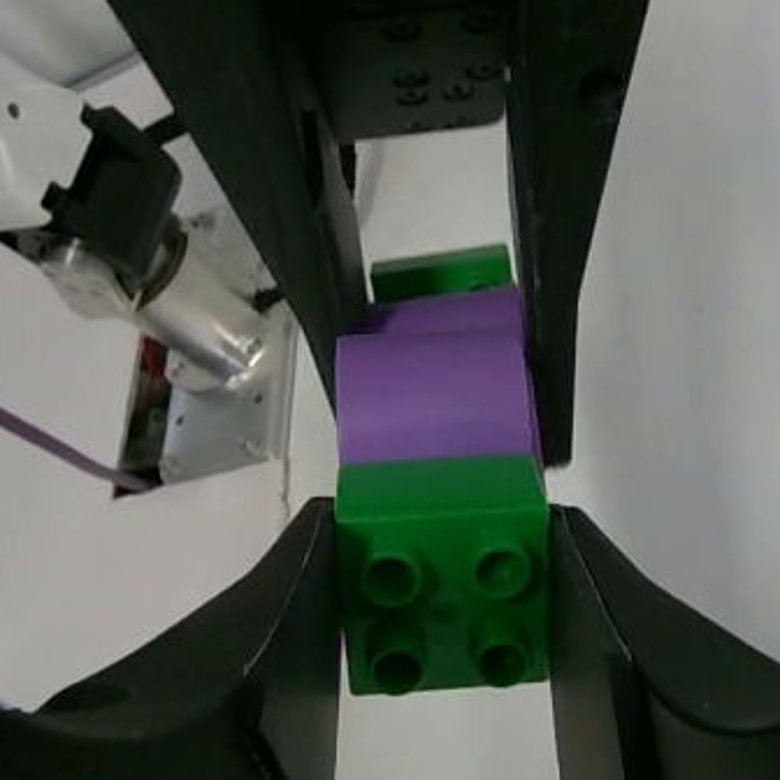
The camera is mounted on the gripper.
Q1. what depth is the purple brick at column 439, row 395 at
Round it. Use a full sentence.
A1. In this image, the depth of the purple brick at column 439, row 395 is roughly 15 cm.

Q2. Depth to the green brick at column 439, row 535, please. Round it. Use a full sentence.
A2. From the lens, the green brick at column 439, row 535 is about 13 cm away.

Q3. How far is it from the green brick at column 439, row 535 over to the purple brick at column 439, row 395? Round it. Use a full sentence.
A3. Measured point to point, the green brick at column 439, row 535 and the purple brick at column 439, row 395 are 3 cm apart.

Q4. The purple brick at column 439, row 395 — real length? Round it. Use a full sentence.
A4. Tip to tip, the purple brick at column 439, row 395 measures about 3 cm.

